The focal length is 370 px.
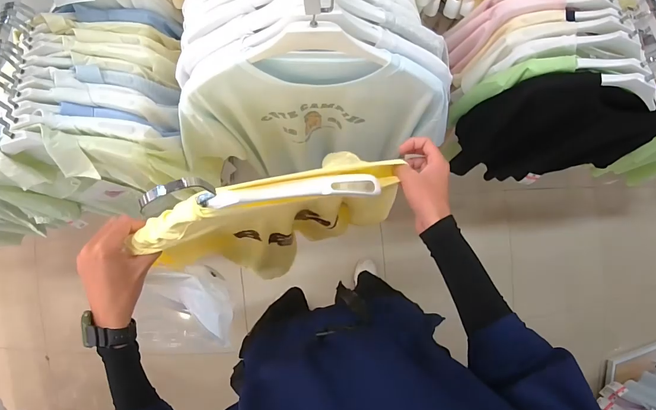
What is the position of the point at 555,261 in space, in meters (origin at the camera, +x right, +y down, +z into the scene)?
(1.123, 0.239, 1.520)

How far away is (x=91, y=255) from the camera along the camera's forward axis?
31.7 centimetres

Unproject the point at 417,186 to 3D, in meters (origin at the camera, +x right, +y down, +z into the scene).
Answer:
(0.107, -0.024, 0.429)

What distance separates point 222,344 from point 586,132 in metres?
0.784

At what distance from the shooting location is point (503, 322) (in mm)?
407

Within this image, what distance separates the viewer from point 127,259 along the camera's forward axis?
34.1 centimetres

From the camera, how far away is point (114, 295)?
0.318 metres

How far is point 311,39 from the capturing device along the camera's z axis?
0.415m

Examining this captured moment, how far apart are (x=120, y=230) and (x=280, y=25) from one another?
30.7 cm

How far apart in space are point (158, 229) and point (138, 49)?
377 mm

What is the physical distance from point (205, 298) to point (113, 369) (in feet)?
0.499

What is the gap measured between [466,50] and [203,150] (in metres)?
0.547

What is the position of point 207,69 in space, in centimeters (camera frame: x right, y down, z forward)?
(-16.8, -19.9, 47.6)

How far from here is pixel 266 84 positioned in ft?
1.694

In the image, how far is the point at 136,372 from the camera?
0.354 m

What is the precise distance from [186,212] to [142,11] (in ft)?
1.565

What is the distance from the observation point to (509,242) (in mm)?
1551

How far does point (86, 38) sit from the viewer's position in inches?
18.78
